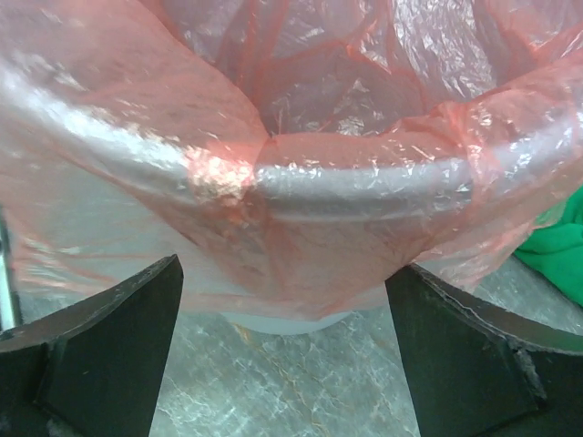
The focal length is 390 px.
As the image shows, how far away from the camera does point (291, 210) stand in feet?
0.28

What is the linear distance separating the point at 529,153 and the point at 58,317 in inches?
4.51

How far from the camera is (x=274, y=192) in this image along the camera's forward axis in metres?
0.08

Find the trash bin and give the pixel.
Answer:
(289, 322)

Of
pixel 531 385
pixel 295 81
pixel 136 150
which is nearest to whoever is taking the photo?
pixel 531 385

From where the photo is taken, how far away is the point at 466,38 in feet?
0.69

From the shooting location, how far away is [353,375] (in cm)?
31.9

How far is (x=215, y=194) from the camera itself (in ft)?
0.27

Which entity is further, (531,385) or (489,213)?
(489,213)

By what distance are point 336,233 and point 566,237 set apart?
0.33m

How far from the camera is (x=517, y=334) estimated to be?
0.246 ft

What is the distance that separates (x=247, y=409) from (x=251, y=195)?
270 mm

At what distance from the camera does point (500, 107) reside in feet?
0.32

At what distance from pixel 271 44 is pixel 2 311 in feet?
1.02

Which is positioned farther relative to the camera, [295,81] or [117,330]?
[295,81]

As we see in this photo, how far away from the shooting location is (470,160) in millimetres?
87

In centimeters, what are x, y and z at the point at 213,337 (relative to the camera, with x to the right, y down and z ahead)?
(-6.5, 9.9, 32.7)

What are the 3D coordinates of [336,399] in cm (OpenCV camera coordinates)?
(3.6, 14.3, 31.0)
